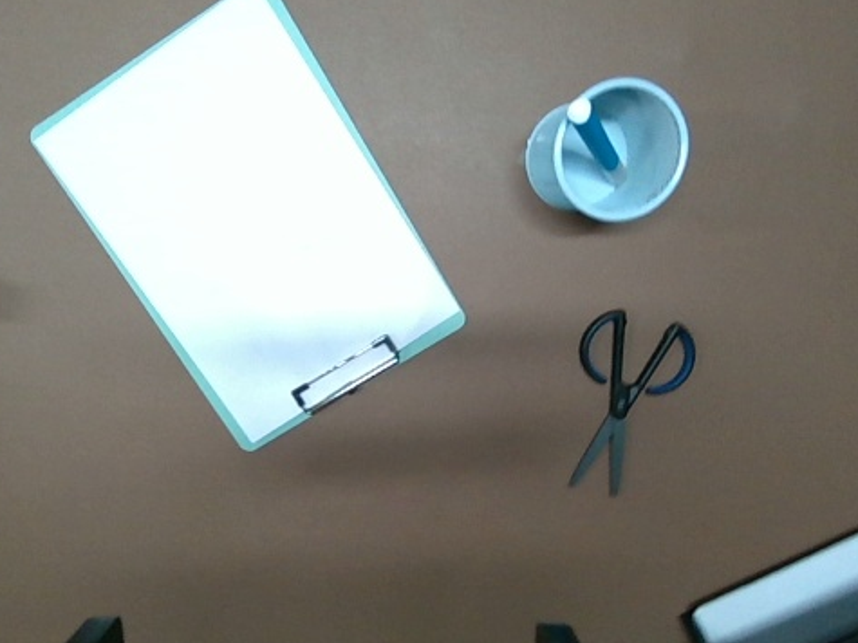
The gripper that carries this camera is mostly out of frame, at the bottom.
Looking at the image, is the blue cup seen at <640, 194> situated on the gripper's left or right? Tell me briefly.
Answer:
I'd say right.
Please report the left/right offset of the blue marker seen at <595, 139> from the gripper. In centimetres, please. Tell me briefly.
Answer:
From here, 15.9 cm right.
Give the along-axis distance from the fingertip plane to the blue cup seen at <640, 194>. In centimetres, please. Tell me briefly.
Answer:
34.9 cm along the approach axis.
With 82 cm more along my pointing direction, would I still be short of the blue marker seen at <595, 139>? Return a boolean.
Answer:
false
